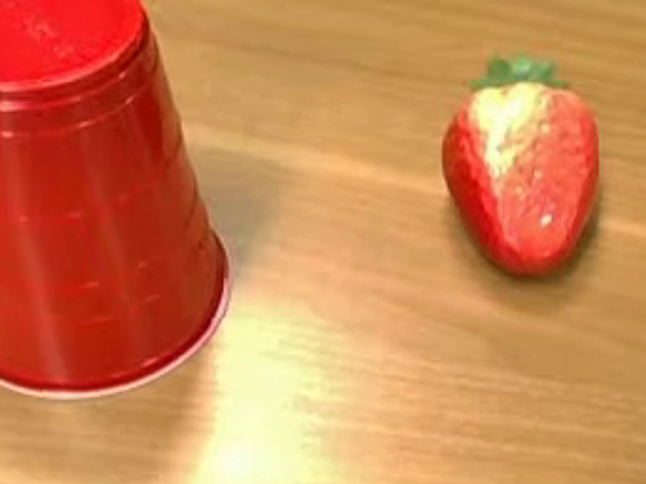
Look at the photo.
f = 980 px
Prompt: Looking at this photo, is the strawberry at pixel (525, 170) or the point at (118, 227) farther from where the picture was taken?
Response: strawberry at pixel (525, 170)

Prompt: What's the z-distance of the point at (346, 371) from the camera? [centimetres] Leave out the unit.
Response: 33

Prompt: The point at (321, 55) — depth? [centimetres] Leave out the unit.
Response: 45

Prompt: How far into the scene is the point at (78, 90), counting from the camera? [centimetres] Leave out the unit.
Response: 26

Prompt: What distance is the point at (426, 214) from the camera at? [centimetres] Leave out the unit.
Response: 38

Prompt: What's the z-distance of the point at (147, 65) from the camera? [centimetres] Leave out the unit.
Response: 28

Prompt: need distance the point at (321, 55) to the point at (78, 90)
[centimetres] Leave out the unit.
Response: 20

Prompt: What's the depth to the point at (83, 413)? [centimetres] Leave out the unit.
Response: 32

